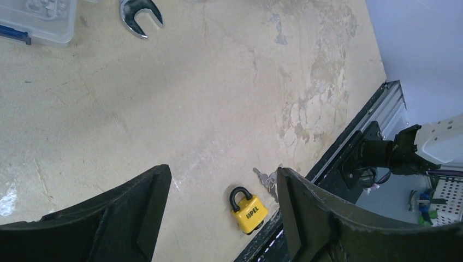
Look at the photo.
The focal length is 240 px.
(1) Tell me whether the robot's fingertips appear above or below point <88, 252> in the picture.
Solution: Above.
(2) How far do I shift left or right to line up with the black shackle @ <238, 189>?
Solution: 1.4 centimetres to the right.
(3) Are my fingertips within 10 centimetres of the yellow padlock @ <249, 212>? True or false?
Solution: False.
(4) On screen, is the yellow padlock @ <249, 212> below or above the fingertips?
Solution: Below.
